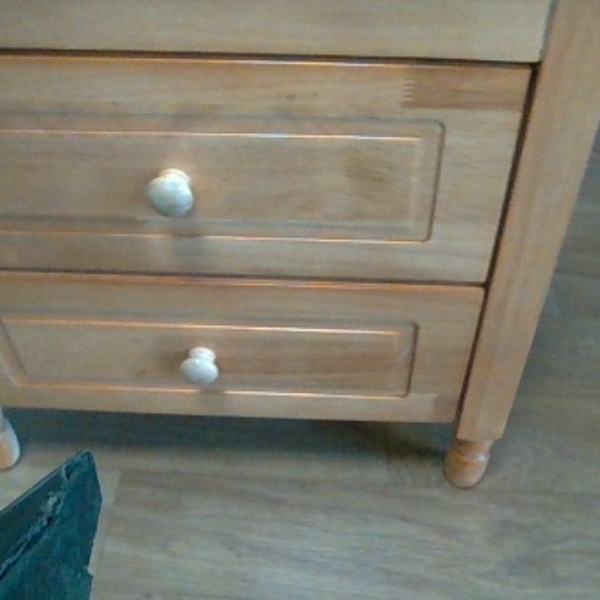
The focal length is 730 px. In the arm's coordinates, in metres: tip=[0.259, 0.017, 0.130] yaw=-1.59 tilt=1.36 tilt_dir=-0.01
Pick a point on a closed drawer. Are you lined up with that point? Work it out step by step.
Closed drawer: pixel (15, 171)
Where the gripper would land if it went straight down: below the picture
Offset right in the picture: about -0.183 m
Offset up in the picture: about 0.286 m
Picture right, in the arm's axes = (cos(yaw), sin(yaw)) = (cos(-1.59), sin(-1.59)) = (-0.019, -1.000)
Picture up, in the arm's axes = (-sin(yaw), cos(yaw)) = (1.000, -0.019)
Move = offset right * picture right + offset up * picture up = -0.183 * (-0.019, -1.000) + 0.286 * (1.000, -0.019) = (0.289, 0.178) m
Target = tip + move = (0.259, 0.017) + (0.289, 0.178) = (0.548, 0.195) m
Length of the move = sqrt(0.289^2 + 0.178^2) = 0.339 m
Lined up (within 0.02 m)? 0.339 >= 0.02, so no
